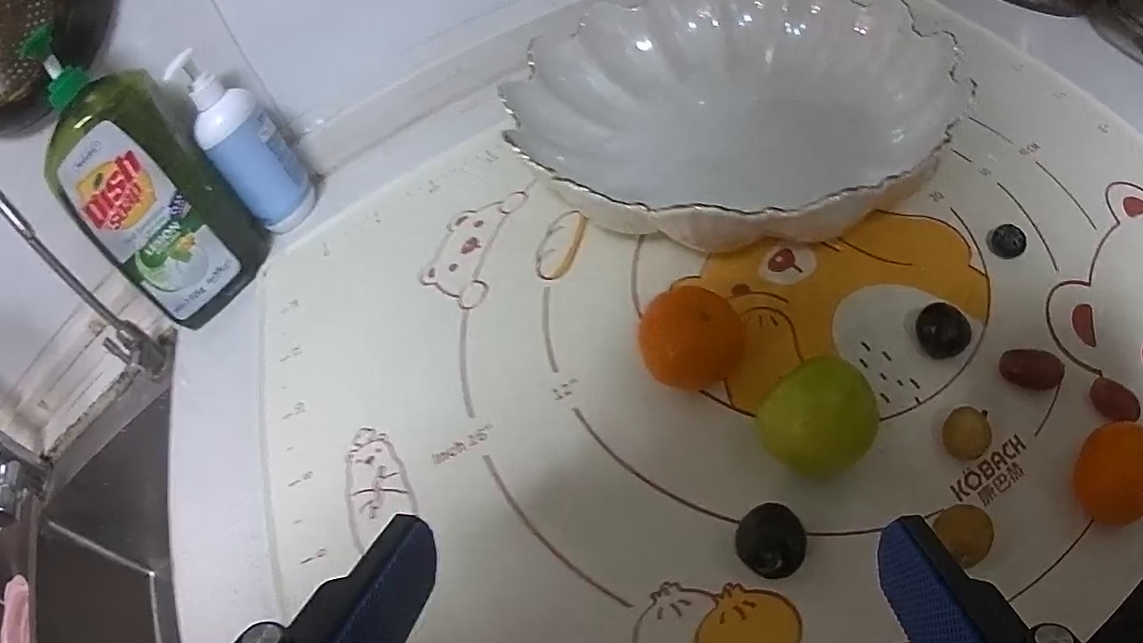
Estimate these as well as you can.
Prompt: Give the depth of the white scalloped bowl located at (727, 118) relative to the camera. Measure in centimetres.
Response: Looks like 36.1 cm.

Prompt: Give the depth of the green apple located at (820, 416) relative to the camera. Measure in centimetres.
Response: Looks like 20.4 cm.

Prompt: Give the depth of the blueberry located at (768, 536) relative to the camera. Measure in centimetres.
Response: Looks like 20.2 cm.

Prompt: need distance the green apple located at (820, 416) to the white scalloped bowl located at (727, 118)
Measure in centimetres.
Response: It comes to 24.3 cm.

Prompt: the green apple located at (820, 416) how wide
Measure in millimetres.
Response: 45 mm wide.

